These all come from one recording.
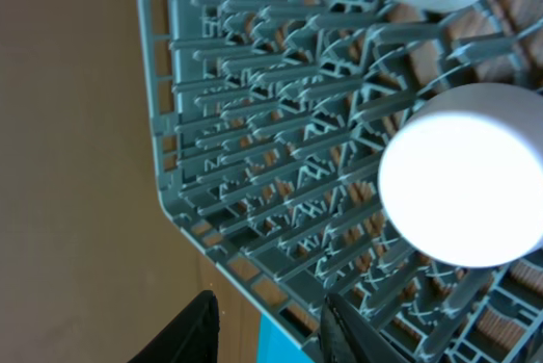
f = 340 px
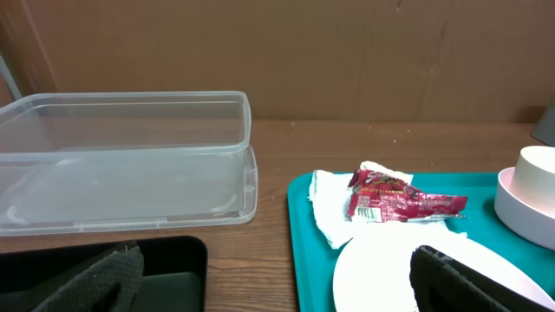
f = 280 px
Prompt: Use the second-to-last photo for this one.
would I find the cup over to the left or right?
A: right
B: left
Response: A: right

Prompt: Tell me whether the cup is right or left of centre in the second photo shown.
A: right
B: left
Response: A: right

